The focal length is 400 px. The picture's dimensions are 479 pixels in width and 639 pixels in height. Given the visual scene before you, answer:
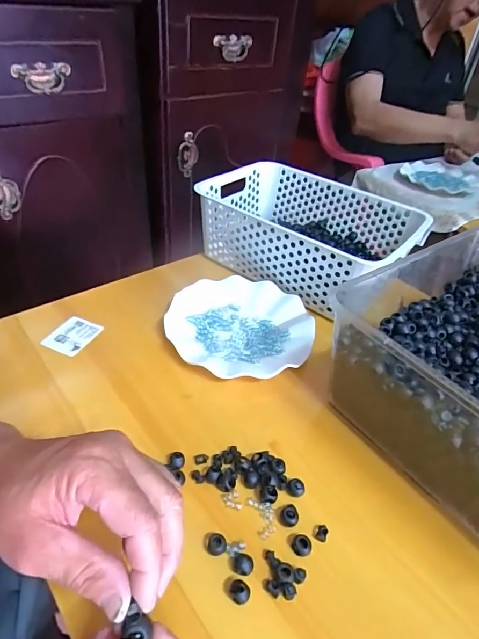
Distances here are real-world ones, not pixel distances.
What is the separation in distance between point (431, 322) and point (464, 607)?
0.263 meters

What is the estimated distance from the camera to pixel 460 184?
3.171ft

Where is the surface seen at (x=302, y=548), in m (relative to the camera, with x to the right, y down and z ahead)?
(0.050, 0.183, 0.321)

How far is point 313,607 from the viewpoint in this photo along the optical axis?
0.301 metres

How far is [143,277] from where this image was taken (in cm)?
60.2

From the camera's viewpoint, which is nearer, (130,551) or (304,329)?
(130,551)

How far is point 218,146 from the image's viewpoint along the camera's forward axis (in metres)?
0.912

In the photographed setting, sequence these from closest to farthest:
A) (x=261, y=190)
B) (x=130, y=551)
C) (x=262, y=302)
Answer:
(x=130, y=551)
(x=262, y=302)
(x=261, y=190)

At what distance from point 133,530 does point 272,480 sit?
0.179 m

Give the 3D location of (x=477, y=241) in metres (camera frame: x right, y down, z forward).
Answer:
(0.301, -0.099, 0.510)

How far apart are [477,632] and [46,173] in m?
0.873

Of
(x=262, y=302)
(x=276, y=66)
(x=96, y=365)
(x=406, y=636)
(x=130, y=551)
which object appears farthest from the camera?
(x=276, y=66)

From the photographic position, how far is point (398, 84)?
112.9 centimetres

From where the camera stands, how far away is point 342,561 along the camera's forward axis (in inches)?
12.76

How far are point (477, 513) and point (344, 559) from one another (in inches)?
4.45

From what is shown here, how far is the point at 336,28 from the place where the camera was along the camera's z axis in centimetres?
141.3

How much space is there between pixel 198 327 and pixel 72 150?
0.459 meters

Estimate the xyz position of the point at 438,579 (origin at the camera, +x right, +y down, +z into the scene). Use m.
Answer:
(0.158, 0.206, 0.318)

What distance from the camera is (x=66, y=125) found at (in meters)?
0.703

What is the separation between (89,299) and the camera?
55.3cm

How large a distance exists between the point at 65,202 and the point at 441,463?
2.595ft

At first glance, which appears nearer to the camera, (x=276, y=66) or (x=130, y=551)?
(x=130, y=551)

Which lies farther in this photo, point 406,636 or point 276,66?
point 276,66
